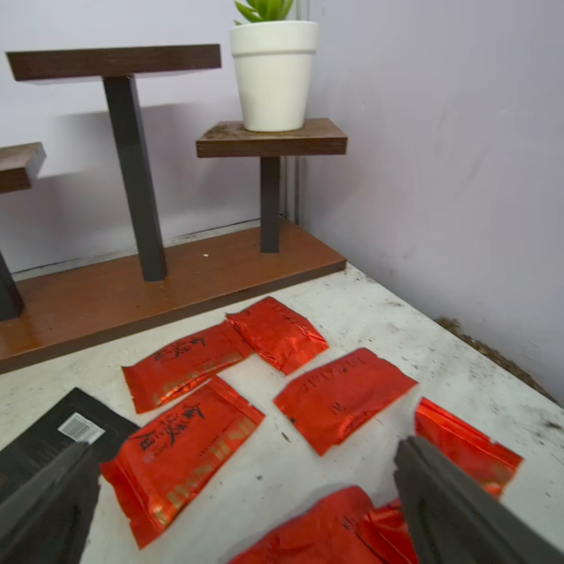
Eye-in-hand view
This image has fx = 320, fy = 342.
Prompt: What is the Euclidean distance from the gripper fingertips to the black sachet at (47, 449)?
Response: Around 203 millimetres to the black sachet at (47, 449).

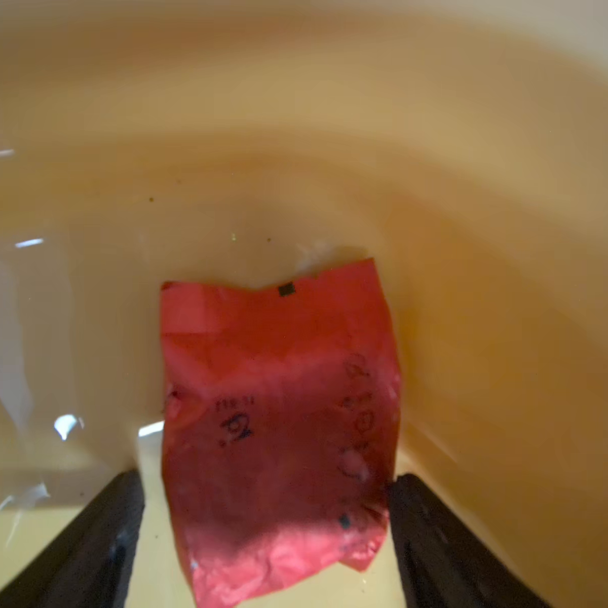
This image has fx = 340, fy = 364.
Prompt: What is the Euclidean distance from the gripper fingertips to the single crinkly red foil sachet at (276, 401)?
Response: Around 34 millimetres to the single crinkly red foil sachet.

